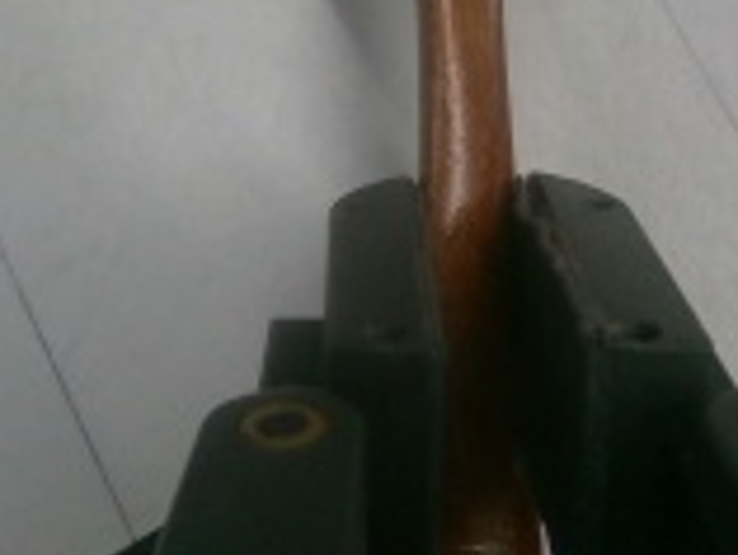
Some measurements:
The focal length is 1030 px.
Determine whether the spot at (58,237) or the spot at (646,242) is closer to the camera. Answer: Weighing the spot at (58,237) against the spot at (646,242) for camera distance, the nearer is the spot at (646,242).
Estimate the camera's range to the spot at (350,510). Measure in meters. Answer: In camera coordinates, the spot at (350,510) has a depth of 0.064 m.
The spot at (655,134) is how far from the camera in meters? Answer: Seen from the camera, the spot at (655,134) lies at a depth of 0.138 m.
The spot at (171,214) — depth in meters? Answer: Measured from the camera, the spot at (171,214) is 0.136 m away.
